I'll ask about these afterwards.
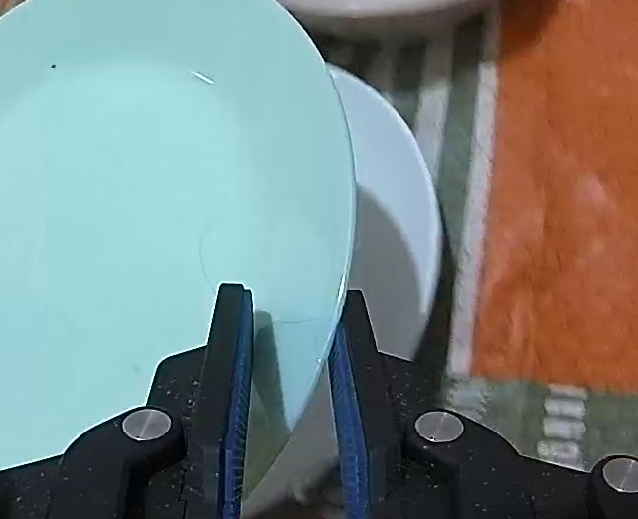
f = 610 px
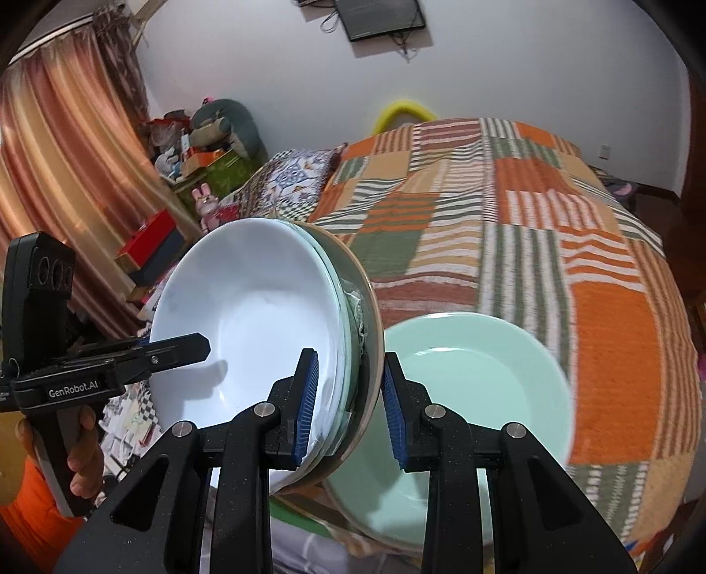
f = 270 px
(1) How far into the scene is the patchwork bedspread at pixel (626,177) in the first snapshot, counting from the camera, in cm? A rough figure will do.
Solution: 20 centimeters
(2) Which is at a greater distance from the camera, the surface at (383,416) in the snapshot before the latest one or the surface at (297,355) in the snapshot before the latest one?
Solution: the surface at (297,355) in the snapshot before the latest one
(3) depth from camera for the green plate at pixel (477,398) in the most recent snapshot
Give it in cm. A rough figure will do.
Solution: 18 centimeters
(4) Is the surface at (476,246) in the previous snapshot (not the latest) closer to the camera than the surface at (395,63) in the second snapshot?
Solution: yes
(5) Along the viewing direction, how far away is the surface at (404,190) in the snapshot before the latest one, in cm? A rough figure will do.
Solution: 20 centimeters
